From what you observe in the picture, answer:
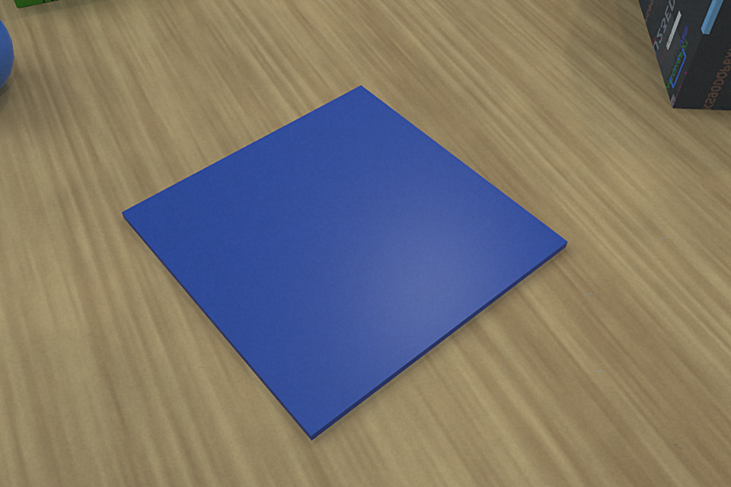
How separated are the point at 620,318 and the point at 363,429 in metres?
0.087

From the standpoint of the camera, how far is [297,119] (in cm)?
28.0

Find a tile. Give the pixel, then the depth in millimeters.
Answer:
(340,251), 238 millimeters

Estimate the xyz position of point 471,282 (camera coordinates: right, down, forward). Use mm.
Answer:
(33, 12, 230)

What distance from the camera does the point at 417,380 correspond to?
0.695ft

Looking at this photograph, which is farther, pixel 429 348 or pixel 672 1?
pixel 672 1

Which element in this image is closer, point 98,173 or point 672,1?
point 98,173

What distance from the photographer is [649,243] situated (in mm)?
244

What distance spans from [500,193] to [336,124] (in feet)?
0.224

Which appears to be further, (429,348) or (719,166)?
(719,166)

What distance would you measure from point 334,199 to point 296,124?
42mm

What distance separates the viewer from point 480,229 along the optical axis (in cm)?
24.4

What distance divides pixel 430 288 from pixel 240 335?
0.060 m

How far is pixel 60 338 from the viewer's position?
221 millimetres

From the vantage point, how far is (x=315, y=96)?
293mm

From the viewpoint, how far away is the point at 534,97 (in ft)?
0.960

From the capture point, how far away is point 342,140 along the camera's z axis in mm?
272

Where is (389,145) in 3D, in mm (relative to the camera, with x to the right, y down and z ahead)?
(9, -36, 270)
